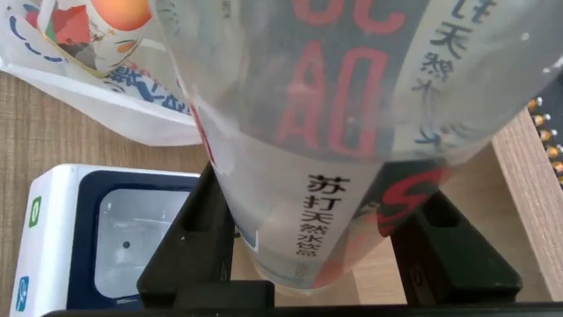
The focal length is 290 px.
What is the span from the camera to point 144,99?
27.6cm

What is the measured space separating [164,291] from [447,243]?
0.235ft

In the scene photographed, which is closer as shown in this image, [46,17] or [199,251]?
[199,251]

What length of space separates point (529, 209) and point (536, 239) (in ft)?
0.058

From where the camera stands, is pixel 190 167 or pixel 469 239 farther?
pixel 190 167

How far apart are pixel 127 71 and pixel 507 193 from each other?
1.062 ft

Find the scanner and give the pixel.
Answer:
(114, 238)

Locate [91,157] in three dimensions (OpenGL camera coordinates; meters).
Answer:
(-0.154, 0.000, -0.233)

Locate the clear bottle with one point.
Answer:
(353, 132)

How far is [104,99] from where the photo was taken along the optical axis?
0.549 feet

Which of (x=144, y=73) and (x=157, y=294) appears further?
(x=144, y=73)

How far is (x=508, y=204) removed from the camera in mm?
186

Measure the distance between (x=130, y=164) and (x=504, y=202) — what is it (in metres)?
0.288

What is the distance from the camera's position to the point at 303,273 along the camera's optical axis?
96mm

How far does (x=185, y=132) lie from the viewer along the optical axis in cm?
21.6

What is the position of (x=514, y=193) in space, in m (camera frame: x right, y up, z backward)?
(0.147, -0.023, -0.180)

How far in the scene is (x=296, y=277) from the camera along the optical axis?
0.330 ft

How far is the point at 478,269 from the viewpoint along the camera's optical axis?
69 mm

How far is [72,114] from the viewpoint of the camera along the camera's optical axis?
0.230 metres
